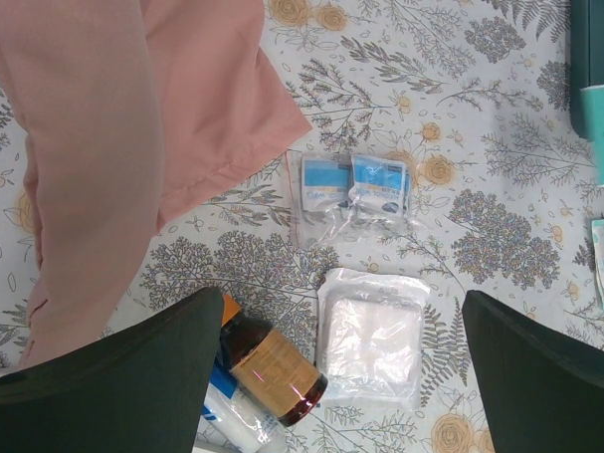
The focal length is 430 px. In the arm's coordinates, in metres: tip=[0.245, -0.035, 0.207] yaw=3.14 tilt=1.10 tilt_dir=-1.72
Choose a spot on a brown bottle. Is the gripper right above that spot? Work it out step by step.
Brown bottle: pixel (265, 360)
Going straight down, the gripper lands at: (277, 317)
Gap right in the picture: about -0.012 m
Gap up in the picture: about -0.031 m
Picture right, in the arm's axes = (cos(yaw), sin(yaw)) = (cos(3.14), sin(3.14)) = (-1.000, 0.002)
Picture up, in the arm's axes = (-sin(yaw), cos(yaw)) = (-0.002, -1.000)
Move = gap right * picture right + gap up * picture up = -0.012 * (-1.000, 0.002) + (-0.031) * (-0.002, -1.000) = (0.012, 0.031) m
Target = tip + move = (0.245, -0.035) + (0.012, 0.031) = (0.257, -0.004) m
Distance to move = sqrt(0.012^2 + 0.031^2) = 0.033 m
Lined up (within 0.02 m)? 0.033 >= 0.02, so no
